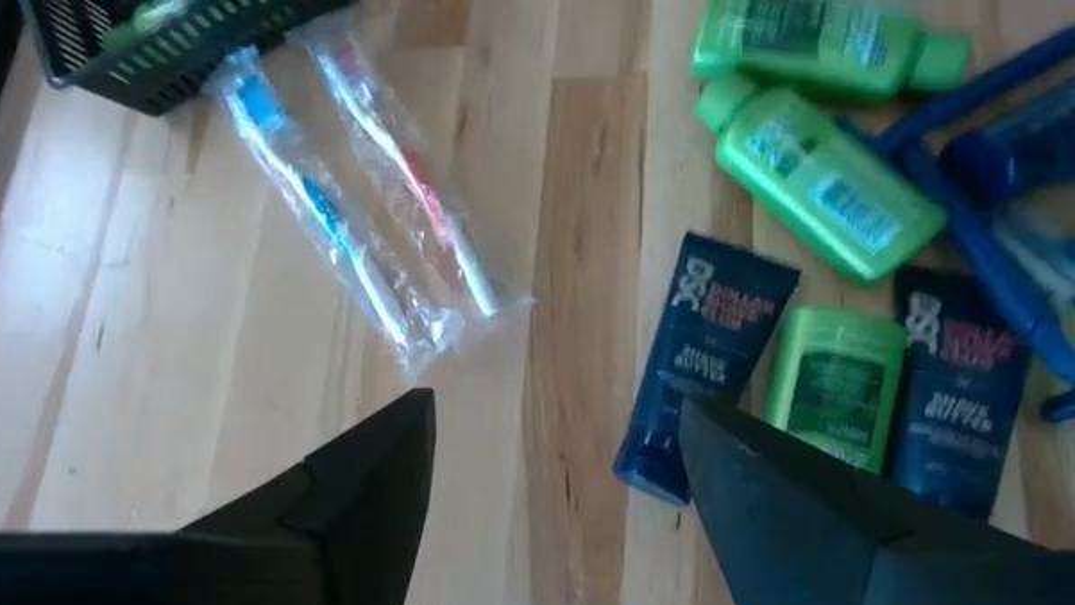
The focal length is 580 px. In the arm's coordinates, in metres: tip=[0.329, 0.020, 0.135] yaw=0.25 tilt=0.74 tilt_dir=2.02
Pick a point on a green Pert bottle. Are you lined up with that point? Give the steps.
Green Pert bottle: at (866, 221)
Going straight down, the gripper lands at: (590, 490)
Gap right in the image ~ 0.101 m
Gap up in the image ~ 0.086 m
Image right, in the arm's axes = (cos(yaw), sin(yaw)) = (cos(0.25), sin(0.25)) = (0.969, 0.247)
Image up, in the arm's axes = (-sin(yaw), cos(yaw)) = (-0.247, 0.969)
Move = gap right * image right + gap up * image up = 0.101 * (0.969, 0.247) + 0.086 * (-0.247, 0.969) = (0.077, 0.108) m
Target = tip + move = (0.329, 0.020) + (0.077, 0.108) = (0.406, 0.128) m
Distance to move = sqrt(0.077**2 + 0.108**2) = 0.133 m
Lined up (within 0.02 m)? 0.133 >= 0.02, so no
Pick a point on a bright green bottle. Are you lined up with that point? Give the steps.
Bright green bottle: at (830, 403)
Going straight down, the gripper lands at: (590, 490)
Gap right in the image ~ 0.080 m
Gap up in the image ~ 0.024 m
Image right, in the arm's axes = (cos(yaw), sin(yaw)) = (cos(0.25), sin(0.25)) = (0.969, 0.247)
Image up, in the arm's axes = (-sin(yaw), cos(yaw)) = (-0.247, 0.969)
Move = gap right * image right + gap up * image up = 0.080 * (0.969, 0.247) + 0.024 * (-0.247, 0.969) = (0.072, 0.043) m
Target = tip + move = (0.329, 0.020) + (0.072, 0.043) = (0.401, 0.063) m
Distance to move = sqrt(0.072**2 + 0.043**2) = 0.084 m
Lined up (within 0.02 m)? 0.084 >= 0.02, so no
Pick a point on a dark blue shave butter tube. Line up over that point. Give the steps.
Dark blue shave butter tube: at (730, 287)
Going straight down, the gripper lands at: (590, 490)
Gap right in the image ~ 0.057 m
Gap up in the image ~ 0.072 m
Image right, in the arm's axes = (cos(yaw), sin(yaw)) = (cos(0.25), sin(0.25)) = (0.969, 0.247)
Image up, in the arm's axes = (-sin(yaw), cos(yaw)) = (-0.247, 0.969)
Move = gap right * image right + gap up * image up = 0.057 * (0.969, 0.247) + 0.072 * (-0.247, 0.969) = (0.037, 0.084) m
Target = tip + move = (0.329, 0.020) + (0.037, 0.084) = (0.366, 0.104) m
Distance to move = sqrt(0.037**2 + 0.084**2) = 0.092 m
Already lined up (within 0.02 m)? 0.092 >= 0.02, so no
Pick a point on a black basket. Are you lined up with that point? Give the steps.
Black basket: at (147, 74)
Going straight down, the gripper lands at: (590, 490)
Gap right in the image ~ -0.196 m
Gap up in the image ~ 0.188 m
Image right, in the arm's axes = (cos(yaw), sin(yaw)) = (cos(0.25), sin(0.25)) = (0.969, 0.247)
Image up, in the arm's axes = (-sin(yaw), cos(yaw)) = (-0.247, 0.969)
Move = gap right * image right + gap up * image up = -0.196 * (0.969, 0.247) + 0.188 * (-0.247, 0.969) = (-0.236, 0.134) m
Target = tip + move = (0.329, 0.020) + (-0.236, 0.134) = (0.093, 0.154) m
Distance to move = sqrt((-0.236)**2 + 0.134**2) = 0.271 m
Lined up (within 0.02 m)? 0.271 >= 0.02, so no
